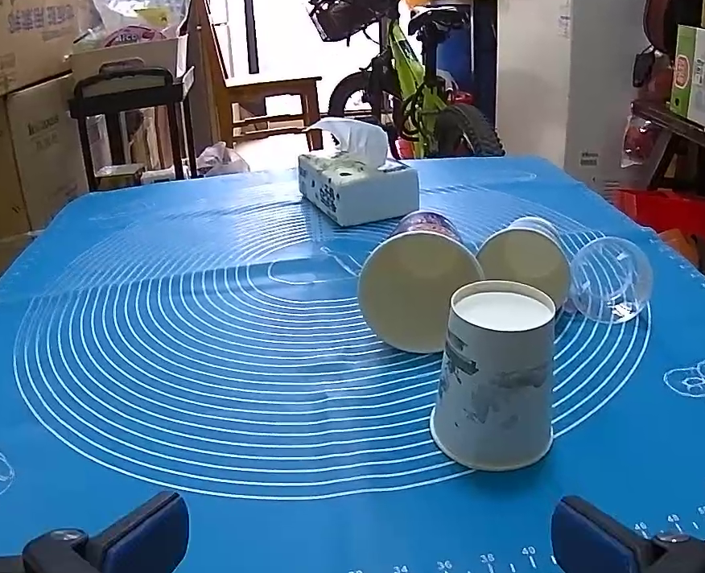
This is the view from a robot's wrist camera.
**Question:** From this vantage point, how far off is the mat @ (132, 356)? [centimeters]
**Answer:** The mat @ (132, 356) sits about 40.6 centimeters away.

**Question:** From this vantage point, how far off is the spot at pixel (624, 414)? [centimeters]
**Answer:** The spot at pixel (624, 414) sits about 32.0 centimeters away.

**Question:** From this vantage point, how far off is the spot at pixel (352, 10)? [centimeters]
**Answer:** The spot at pixel (352, 10) sits about 160.6 centimeters away.

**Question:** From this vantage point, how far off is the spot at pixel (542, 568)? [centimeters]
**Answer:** The spot at pixel (542, 568) sits about 23.0 centimeters away.

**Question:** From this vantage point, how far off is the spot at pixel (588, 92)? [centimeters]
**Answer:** The spot at pixel (588, 92) sits about 148.9 centimeters away.

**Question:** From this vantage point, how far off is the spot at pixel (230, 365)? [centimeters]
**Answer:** The spot at pixel (230, 365) sits about 38.8 centimeters away.

